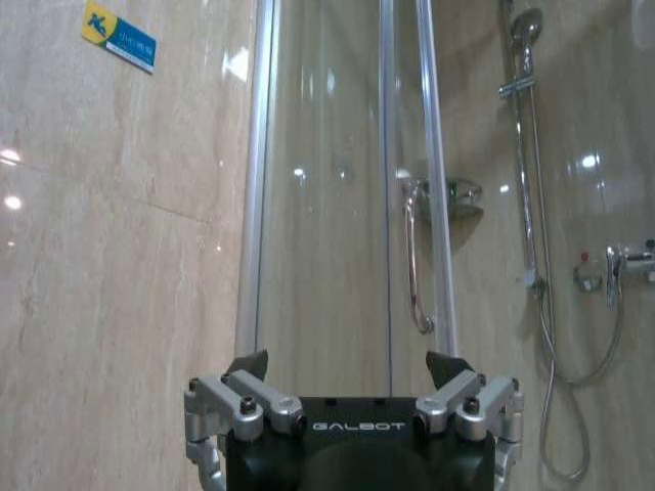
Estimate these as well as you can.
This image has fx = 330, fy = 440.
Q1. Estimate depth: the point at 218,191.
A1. 0.752m

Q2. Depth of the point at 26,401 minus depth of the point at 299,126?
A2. -0.287m

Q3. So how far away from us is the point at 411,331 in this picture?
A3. 0.453m

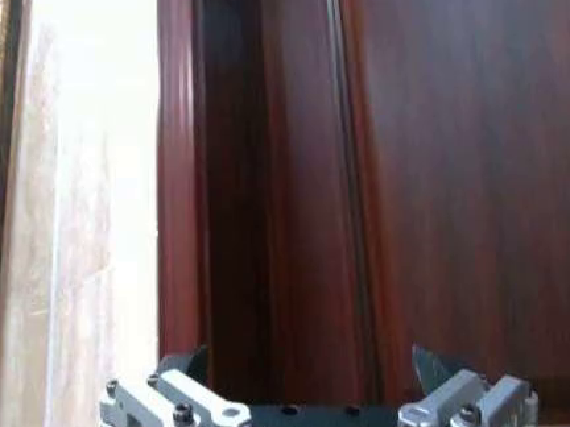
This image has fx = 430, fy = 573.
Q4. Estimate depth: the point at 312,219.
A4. 0.483m

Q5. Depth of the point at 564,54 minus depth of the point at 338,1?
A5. -0.171m

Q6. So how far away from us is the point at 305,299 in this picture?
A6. 0.476m

